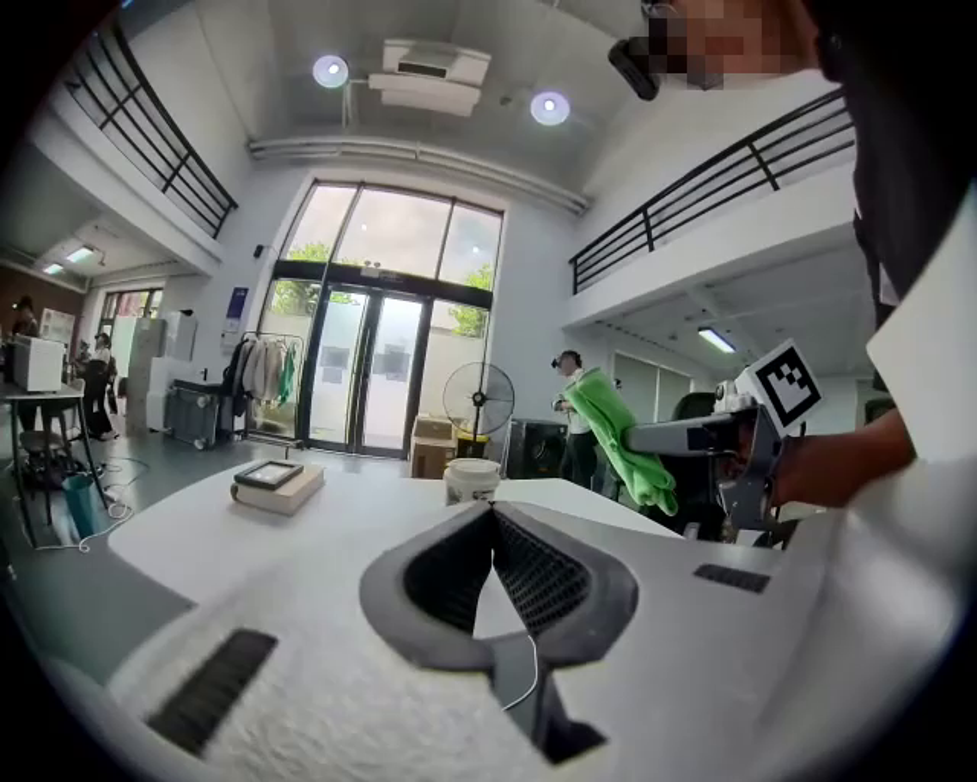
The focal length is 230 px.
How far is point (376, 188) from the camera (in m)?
3.007
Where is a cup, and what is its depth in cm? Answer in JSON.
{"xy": [472, 480], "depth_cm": 32.3}
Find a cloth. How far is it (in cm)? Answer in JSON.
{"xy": [619, 440], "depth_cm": 20.2}
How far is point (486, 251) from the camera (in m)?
3.550
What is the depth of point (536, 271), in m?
3.539
